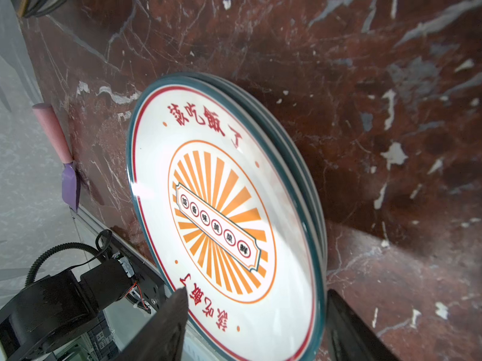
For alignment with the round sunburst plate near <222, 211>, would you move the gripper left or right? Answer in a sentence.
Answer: To reach the round sunburst plate near <222, 211>, the hand has to go left.
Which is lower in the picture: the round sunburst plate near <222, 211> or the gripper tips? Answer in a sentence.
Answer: The gripper tips are lower in the picture.
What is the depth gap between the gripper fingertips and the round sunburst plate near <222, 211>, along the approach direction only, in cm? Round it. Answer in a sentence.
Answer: The gripper's remaining advance to be level with the round sunburst plate near <222, 211> is 6 cm.
